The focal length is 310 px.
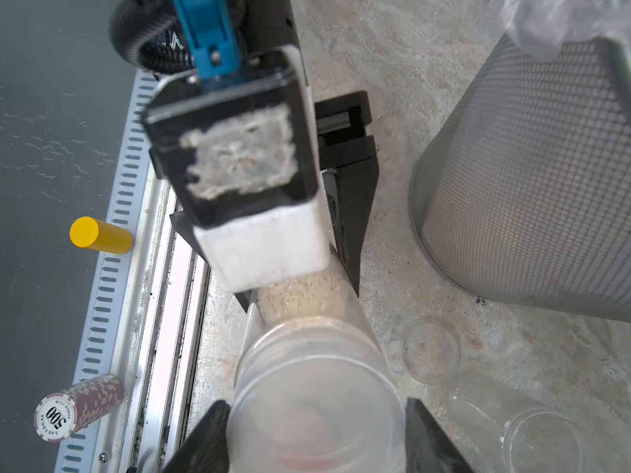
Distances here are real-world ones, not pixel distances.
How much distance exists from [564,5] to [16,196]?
539 millimetres

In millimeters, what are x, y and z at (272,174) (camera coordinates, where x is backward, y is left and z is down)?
(-67, 10, -13)

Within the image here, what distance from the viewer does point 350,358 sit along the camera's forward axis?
8.6cm

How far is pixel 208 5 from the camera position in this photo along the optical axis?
0.201 feet

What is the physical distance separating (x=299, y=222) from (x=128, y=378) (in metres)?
0.387

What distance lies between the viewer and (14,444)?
1.118ft

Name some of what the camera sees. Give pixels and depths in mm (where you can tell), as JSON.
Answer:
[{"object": "metal mesh bin", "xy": [551, 186]}, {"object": "yellow cylinder", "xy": [101, 235], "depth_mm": 319}, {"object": "loose clear lid", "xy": [430, 349]}, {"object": "empty clear jar", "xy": [540, 447]}]

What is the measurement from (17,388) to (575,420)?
644mm

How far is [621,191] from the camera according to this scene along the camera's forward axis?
12.0cm

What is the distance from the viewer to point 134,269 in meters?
0.368

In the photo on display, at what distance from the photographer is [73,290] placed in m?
0.366

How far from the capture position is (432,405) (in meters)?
0.352

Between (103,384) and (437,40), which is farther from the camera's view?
(437,40)

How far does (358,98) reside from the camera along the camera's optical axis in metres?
0.140

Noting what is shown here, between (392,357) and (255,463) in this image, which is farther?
(392,357)

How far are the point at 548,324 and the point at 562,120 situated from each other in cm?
32.6

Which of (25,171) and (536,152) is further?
(25,171)

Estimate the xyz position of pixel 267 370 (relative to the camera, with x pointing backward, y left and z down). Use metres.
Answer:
(-0.085, 0.013, 0.035)
